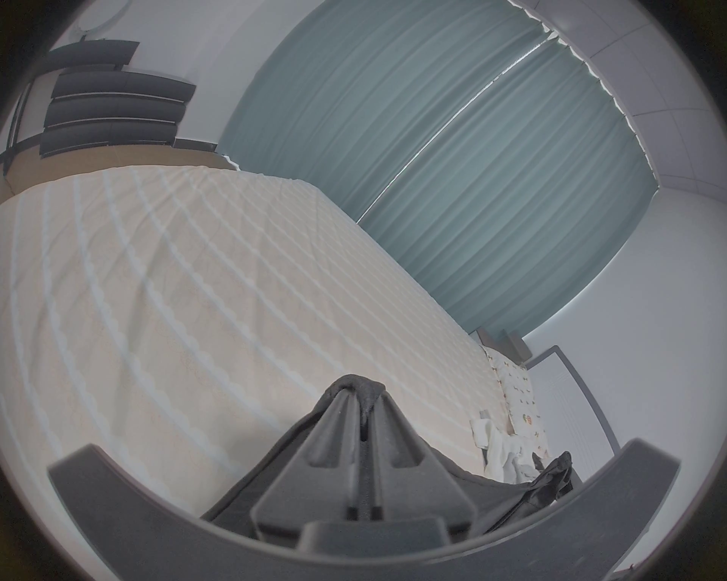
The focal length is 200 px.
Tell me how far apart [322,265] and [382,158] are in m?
1.077

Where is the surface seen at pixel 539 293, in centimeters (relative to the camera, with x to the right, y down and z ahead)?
(143.8, 2.6, 126.6)

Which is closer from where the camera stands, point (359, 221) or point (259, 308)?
point (259, 308)

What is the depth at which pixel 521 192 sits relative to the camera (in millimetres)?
1034

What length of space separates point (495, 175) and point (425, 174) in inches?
19.04

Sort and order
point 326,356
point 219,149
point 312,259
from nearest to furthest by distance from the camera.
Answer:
point 326,356
point 312,259
point 219,149

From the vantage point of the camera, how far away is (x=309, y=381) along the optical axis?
294 millimetres

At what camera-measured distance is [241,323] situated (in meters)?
0.278

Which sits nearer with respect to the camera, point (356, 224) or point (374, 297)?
point (374, 297)

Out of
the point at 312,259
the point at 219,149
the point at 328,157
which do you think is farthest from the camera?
the point at 219,149

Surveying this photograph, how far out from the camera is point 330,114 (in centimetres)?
112.7

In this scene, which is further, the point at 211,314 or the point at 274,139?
the point at 274,139

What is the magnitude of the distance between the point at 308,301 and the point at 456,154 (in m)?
1.345

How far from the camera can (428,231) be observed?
1.324 meters

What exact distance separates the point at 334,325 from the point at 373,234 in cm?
112.7

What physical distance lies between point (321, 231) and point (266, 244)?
300 millimetres

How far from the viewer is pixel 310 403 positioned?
26.8 cm

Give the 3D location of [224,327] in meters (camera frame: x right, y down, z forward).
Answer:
(-0.206, 0.055, 0.253)

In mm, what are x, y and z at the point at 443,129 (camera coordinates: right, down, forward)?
(528, -1064, 1012)

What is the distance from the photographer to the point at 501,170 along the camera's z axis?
1018 millimetres

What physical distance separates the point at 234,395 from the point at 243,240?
0.330m

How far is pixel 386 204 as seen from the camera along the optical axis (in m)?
1.320

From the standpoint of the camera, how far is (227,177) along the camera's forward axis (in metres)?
0.505
